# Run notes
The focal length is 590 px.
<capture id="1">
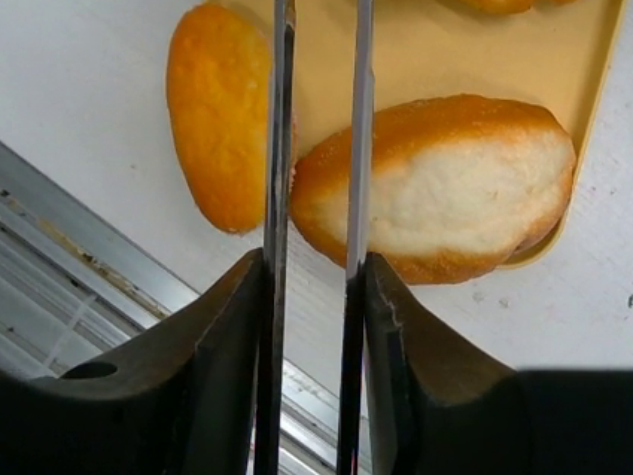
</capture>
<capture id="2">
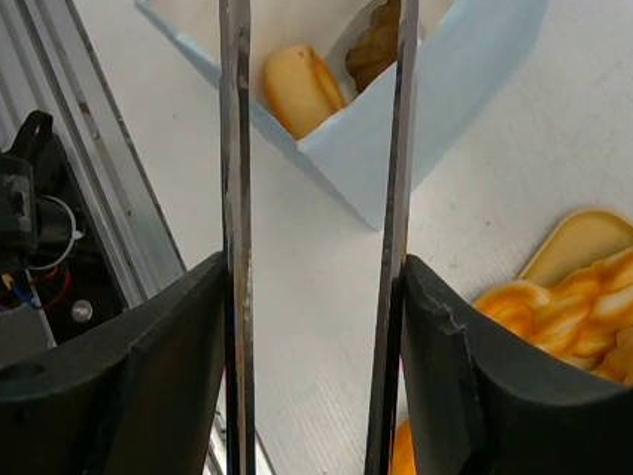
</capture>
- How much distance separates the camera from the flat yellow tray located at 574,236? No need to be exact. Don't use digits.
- eighteen inches
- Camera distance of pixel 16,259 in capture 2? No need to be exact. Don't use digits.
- eighteen inches
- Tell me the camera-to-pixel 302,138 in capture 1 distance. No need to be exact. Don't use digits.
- thirteen inches
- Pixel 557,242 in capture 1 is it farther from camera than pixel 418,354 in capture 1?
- yep
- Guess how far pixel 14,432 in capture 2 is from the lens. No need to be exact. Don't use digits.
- two inches
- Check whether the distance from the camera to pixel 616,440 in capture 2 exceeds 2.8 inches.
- nope
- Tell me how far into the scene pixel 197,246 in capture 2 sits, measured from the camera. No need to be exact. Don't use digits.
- twenty inches
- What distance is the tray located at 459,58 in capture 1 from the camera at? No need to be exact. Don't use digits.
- twelve inches
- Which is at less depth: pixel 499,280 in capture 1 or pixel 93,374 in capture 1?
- pixel 93,374 in capture 1
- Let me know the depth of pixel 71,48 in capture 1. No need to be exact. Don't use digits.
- thirteen inches
